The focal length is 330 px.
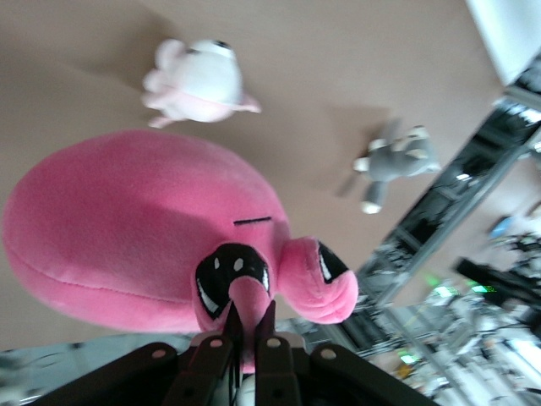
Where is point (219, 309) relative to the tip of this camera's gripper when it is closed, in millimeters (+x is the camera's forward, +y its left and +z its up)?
(-10, 15, 14)

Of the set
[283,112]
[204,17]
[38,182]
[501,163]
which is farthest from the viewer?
[501,163]

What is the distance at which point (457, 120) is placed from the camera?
1125 millimetres

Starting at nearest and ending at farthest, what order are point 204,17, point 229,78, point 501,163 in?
point 229,78 → point 204,17 → point 501,163

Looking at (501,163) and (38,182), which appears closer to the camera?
(38,182)

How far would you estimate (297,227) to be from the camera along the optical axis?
3.325 ft

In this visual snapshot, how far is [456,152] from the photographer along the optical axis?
1.265m

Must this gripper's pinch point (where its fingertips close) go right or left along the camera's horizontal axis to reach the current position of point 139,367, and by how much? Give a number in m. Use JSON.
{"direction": "left", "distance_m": 0.032}

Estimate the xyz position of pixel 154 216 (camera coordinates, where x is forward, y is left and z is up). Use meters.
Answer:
(0.182, 0.066, -0.005)

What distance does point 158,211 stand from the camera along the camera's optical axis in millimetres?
183

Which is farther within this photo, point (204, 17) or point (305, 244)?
point (204, 17)

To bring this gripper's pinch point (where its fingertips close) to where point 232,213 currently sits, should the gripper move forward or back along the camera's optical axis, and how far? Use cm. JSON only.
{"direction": "forward", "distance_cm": 3.4}

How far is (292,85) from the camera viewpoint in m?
0.691

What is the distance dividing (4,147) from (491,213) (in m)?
2.327

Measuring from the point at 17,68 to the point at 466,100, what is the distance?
1184 mm

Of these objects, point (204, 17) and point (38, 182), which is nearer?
point (38, 182)

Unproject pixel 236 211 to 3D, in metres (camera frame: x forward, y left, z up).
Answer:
(0.199, 0.022, -0.003)

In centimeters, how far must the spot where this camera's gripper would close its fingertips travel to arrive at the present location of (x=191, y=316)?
3.9

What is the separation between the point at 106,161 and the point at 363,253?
1.304 metres

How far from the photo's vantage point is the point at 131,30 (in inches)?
19.04

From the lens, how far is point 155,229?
0.181 m

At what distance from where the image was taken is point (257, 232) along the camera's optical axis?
0.204 metres

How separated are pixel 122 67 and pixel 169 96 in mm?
136

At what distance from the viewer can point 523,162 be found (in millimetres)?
1744

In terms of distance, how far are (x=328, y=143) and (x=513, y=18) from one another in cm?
66.0

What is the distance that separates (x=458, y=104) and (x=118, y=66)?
1026 mm

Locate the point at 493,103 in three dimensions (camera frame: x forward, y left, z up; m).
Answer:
(1.183, -0.802, 0.376)
